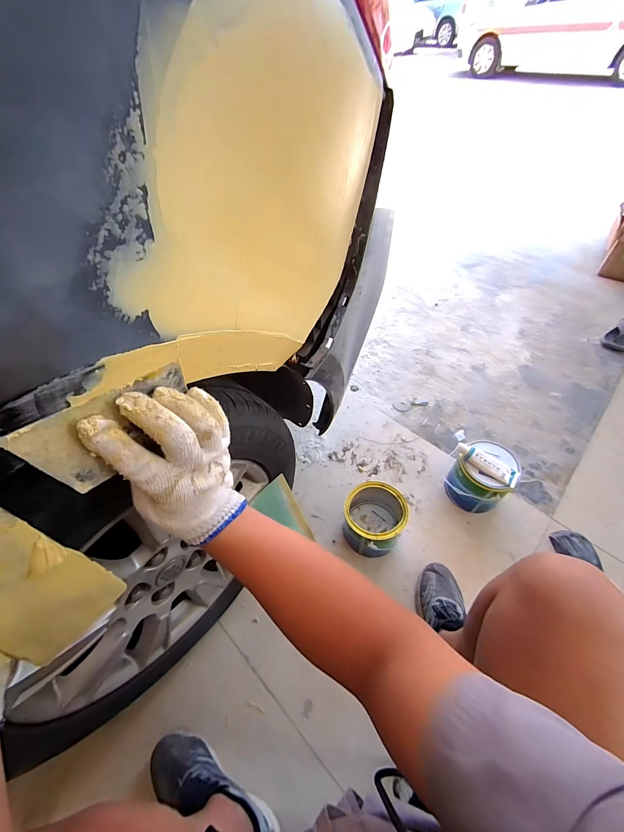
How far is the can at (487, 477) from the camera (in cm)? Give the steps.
Edge pixels: (451, 453), (519, 478)
Actual size: about 20.2 cm
Apparent size = sqrt((519 - 451)^2 + (478 - 453)^2) = 72 px
Focal length: about 320 px
Distance from the camera = focal length * actual size / apparent size = 320 * 20.2 / 72 = 89.8 cm
